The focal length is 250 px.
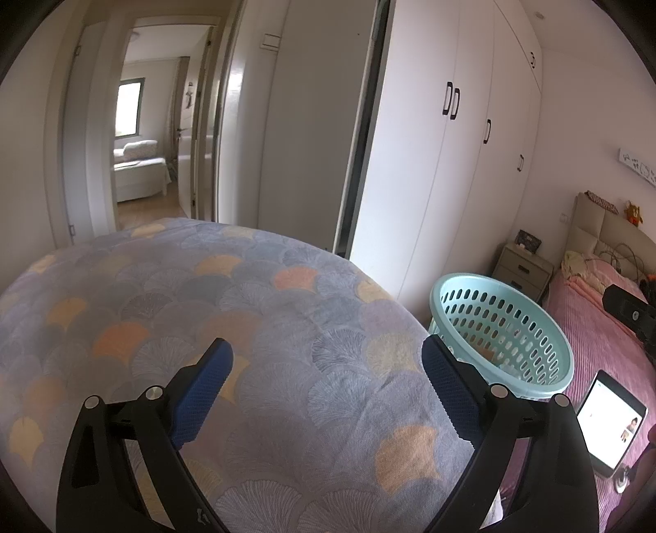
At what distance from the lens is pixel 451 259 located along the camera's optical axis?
1.184 m

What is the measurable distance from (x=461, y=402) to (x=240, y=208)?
1.087 meters

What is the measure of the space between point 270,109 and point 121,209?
293.2 centimetres

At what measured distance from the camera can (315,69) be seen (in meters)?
0.583

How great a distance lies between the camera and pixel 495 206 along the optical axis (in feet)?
4.234

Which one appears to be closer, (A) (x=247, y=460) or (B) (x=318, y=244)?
(A) (x=247, y=460)

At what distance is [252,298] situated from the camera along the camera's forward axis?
0.236m

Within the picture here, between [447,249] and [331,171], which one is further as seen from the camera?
[447,249]

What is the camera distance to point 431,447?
0.131 meters

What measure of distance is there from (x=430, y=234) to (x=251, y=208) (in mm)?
758

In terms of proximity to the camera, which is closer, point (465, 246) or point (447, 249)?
point (447, 249)

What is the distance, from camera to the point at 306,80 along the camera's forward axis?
2.062ft

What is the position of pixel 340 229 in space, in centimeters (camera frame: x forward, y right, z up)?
(65.1, 3.0, 10.7)

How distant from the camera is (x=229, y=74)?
2.231ft

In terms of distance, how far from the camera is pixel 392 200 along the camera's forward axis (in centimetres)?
66.5

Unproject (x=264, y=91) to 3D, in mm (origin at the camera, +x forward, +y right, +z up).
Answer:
(803, -256, 719)

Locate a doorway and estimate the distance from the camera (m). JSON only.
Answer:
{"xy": [143, 135], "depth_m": 3.166}

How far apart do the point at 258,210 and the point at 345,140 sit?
633mm
